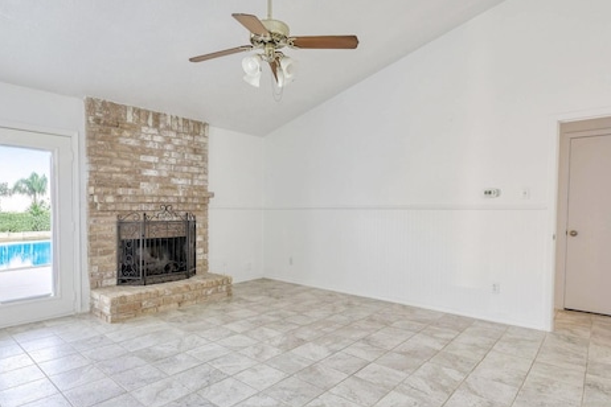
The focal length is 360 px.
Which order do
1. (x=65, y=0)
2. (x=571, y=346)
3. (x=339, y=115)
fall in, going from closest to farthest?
1. (x=65, y=0)
2. (x=571, y=346)
3. (x=339, y=115)

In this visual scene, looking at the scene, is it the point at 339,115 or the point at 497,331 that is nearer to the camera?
the point at 497,331

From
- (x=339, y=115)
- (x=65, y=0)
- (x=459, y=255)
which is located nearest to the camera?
(x=65, y=0)

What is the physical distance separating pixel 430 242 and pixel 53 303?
14.7ft

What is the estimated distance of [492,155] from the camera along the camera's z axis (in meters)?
4.27

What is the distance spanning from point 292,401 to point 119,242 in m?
3.16

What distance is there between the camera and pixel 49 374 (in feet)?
8.08

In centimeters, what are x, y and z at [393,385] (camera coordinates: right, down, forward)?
(61, 129, 254)

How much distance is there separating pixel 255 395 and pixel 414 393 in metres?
1.07

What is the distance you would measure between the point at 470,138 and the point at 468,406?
3.02 metres

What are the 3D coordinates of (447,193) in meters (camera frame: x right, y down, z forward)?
(1.67, -0.10, 4.53)

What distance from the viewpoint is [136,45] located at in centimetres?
340

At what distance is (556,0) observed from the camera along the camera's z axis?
3.98 metres

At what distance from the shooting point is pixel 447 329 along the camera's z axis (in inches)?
150

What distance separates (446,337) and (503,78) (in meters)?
2.83

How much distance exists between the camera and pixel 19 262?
3596 millimetres

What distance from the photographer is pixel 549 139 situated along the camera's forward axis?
3966mm

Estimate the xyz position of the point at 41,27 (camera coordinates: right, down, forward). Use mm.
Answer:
(-2163, -1435, 2875)

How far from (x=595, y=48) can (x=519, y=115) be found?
785 millimetres

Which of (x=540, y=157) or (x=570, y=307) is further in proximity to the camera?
(x=570, y=307)

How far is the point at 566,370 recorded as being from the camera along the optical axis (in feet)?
9.60

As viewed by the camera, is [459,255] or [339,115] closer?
[459,255]

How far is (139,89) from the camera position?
13.5ft
